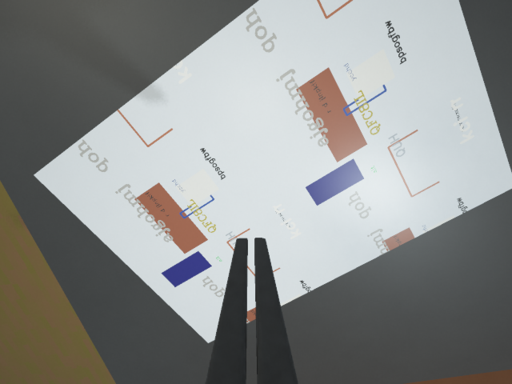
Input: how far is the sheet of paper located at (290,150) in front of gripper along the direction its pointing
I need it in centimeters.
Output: 10.3
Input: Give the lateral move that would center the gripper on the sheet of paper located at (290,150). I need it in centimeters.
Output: right 2.8
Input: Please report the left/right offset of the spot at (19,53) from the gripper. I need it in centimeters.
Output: left 14.3
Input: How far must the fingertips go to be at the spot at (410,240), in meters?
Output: 0.182
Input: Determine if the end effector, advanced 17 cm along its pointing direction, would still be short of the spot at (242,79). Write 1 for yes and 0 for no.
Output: 0
